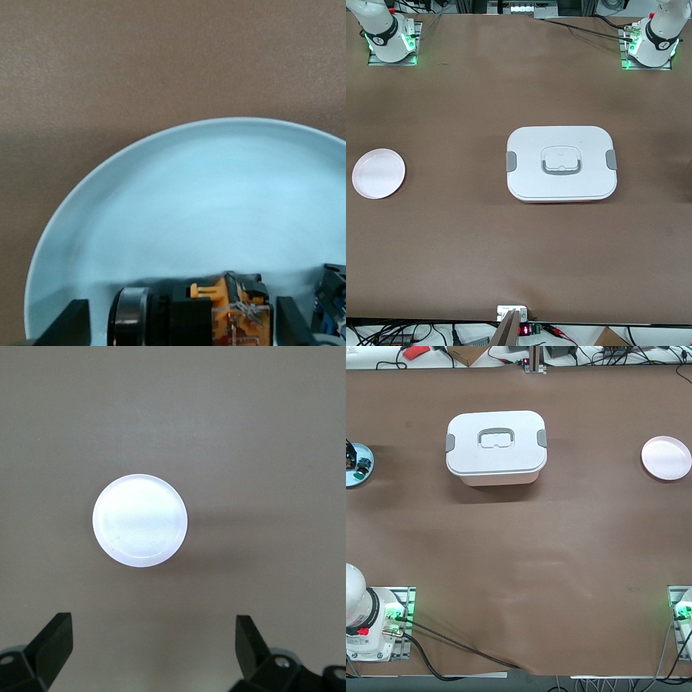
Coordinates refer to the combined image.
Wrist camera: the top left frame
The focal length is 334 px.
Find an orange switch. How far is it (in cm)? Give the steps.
Pixel: (207, 331)
Edge pixels: (108, 326), (271, 326)
Size in pixels = 271 - 108 = 163 px
Physical size ≈ 6.6 cm
Depth = focal length · physical size / size in pixels = 334 · 6.6 / 163 = 13.5 cm
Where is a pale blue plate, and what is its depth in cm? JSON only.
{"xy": [220, 194], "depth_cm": 14.8}
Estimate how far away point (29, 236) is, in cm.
15.4
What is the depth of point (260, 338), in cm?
13.4
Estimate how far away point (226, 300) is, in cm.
13.9
